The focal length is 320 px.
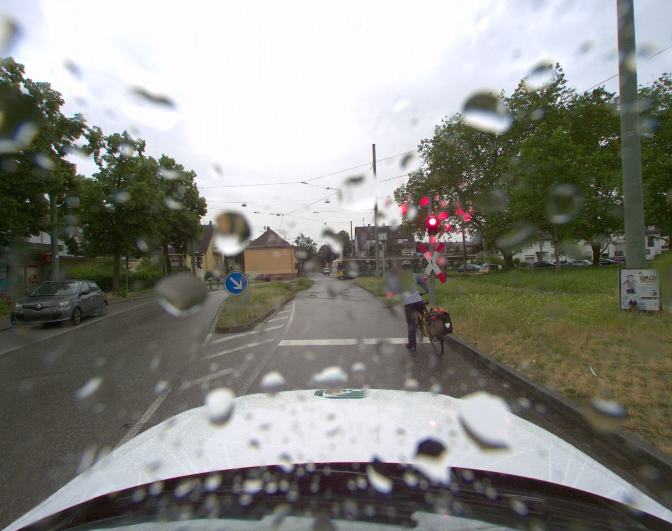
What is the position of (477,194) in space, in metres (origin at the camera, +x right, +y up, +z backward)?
(13.42, 6.60, -30.41)

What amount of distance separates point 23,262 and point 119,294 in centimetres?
666

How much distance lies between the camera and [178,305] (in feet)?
27.4

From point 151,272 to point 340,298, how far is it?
28.0 metres

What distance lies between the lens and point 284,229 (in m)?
9.02

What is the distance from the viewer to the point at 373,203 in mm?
26472

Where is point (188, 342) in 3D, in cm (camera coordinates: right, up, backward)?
(-376, -194, -814)

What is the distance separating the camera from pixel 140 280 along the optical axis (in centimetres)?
3283

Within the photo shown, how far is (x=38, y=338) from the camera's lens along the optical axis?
29.3 feet

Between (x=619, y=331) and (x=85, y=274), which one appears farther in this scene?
(x=85, y=274)

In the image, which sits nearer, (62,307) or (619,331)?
(619,331)

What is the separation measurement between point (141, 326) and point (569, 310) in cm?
1170

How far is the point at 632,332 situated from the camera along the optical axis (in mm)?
5773

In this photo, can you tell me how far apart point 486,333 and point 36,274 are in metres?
29.6

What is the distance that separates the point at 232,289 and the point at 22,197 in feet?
45.1

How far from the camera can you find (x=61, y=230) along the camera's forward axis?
2041 cm

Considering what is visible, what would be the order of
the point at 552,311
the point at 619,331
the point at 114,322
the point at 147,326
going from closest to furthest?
the point at 619,331
the point at 552,311
the point at 147,326
the point at 114,322

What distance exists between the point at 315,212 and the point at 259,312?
1483 cm

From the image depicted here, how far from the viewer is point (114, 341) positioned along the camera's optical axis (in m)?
7.84

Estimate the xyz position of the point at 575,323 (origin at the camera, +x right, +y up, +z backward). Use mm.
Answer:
(4676, -1111, -6247)

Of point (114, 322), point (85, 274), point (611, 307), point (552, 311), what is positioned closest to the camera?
point (552, 311)

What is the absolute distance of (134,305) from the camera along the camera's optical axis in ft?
56.9
